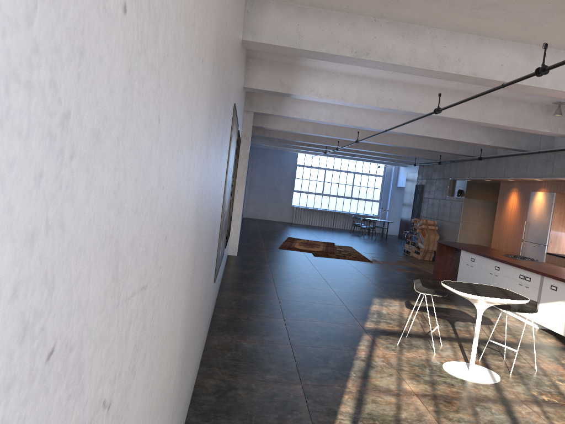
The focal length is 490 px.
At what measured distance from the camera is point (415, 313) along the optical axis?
8.10 meters

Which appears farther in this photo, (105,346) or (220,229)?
(220,229)

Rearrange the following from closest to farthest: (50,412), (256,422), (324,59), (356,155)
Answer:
(50,412) < (256,422) < (324,59) < (356,155)

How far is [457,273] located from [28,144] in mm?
12434

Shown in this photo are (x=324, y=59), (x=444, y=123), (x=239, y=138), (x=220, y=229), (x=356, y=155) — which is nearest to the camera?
(x=220, y=229)

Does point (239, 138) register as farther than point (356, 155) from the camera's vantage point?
No

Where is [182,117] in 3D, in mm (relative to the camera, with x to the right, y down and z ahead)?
(-422, -367, 1712)

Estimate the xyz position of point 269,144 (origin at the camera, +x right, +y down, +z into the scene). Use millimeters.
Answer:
(-1460, -3353, 21076)

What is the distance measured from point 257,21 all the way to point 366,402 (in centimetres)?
435

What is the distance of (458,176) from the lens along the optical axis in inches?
608

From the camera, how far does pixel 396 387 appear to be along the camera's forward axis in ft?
15.7

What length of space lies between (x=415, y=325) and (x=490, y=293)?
2213mm

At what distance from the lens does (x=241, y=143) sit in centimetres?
1165

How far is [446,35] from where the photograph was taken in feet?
19.8

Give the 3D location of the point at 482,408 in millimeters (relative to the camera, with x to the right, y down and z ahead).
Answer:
(1666, 1727, 4537)

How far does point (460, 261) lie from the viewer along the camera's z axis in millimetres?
10979

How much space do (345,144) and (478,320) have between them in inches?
503

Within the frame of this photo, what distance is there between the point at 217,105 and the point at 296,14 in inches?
125

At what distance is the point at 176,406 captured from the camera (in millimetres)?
2793

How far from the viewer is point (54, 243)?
66cm

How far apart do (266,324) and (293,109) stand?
662 centimetres

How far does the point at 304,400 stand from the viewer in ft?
13.9
